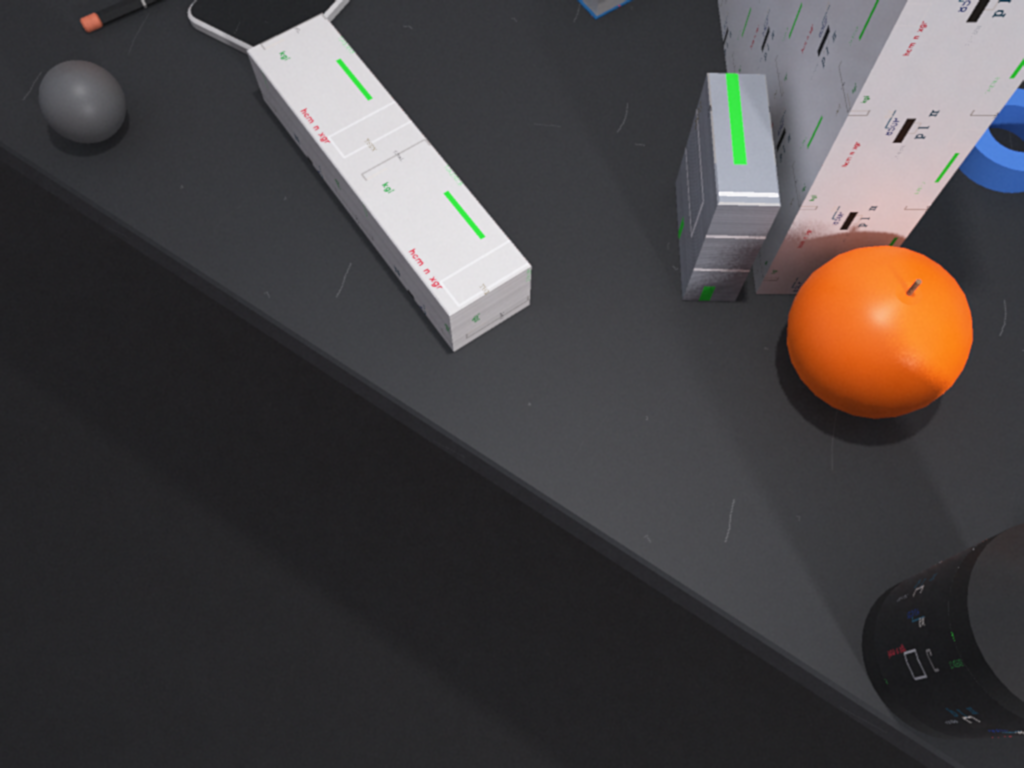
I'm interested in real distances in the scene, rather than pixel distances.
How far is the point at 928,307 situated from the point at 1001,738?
0.185 meters

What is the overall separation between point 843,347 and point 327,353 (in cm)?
24.4

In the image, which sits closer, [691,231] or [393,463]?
[691,231]

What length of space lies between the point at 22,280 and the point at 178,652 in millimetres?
551

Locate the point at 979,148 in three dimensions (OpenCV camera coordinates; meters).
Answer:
(0.250, -0.126, 0.481)

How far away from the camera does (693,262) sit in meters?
0.437

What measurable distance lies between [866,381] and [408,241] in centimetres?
21.8

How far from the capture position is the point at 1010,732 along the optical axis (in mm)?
329

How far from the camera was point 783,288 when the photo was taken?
0.461 metres

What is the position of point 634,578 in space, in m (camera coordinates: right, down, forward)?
(0.142, 0.225, 1.042)

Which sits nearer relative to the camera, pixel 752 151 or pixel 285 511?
pixel 752 151

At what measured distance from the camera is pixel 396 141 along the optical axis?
0.455 metres

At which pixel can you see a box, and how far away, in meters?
(726,186), 0.390 meters

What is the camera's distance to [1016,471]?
1.408 feet

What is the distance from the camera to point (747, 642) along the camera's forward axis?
41.3cm

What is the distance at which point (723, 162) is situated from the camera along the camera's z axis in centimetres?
39.5

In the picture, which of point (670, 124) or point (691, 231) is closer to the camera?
point (691, 231)

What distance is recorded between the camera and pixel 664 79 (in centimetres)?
52.3
